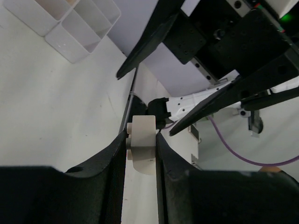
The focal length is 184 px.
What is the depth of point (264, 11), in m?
0.14
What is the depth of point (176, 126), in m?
0.18
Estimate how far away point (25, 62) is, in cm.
38.6
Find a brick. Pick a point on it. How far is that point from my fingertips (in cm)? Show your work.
Where the fingertips would meet: pixel (141, 135), depth: about 14.9 cm
Brick: pixel (142, 145), depth: about 13.7 cm
Ahead = object depth - fingertip depth = 13.7 - 14.9 = -1.2 cm
Right of the fingertips: about 0.1 cm
Down from the fingertips: about 0.6 cm
Straight-line distance = sqrt(ahead^2 + right^2 + down^2) = sqrt((-1.2)^2 + 0.1^2 + 0.6^2) = 1.3 cm
